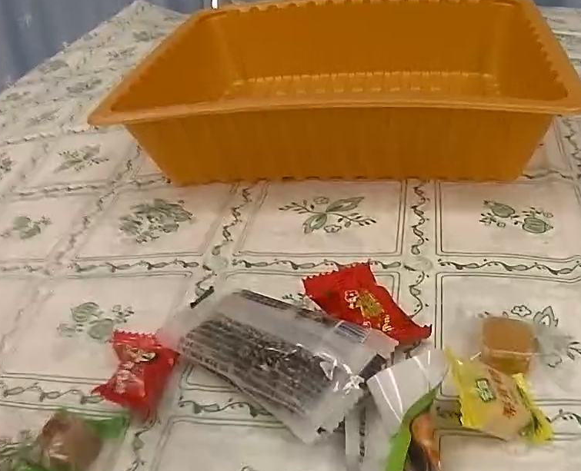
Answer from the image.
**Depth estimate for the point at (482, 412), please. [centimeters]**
Approximately 17.7 cm.

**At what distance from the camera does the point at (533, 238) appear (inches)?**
Somewhere near 10.6 in.

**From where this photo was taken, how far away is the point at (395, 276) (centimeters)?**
I'd say 26.1 cm.

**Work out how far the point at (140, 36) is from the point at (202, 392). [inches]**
Estimated: 24.6 in.

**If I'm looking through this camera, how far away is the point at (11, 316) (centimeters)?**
Maybe 28.4 cm.

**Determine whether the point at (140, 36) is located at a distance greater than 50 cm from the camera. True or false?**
True

